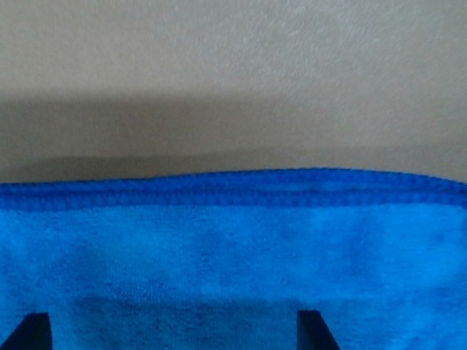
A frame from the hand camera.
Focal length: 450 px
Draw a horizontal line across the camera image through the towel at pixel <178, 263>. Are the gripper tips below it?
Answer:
Yes.
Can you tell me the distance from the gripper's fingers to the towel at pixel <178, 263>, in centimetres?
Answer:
Roughly 2.9 cm.
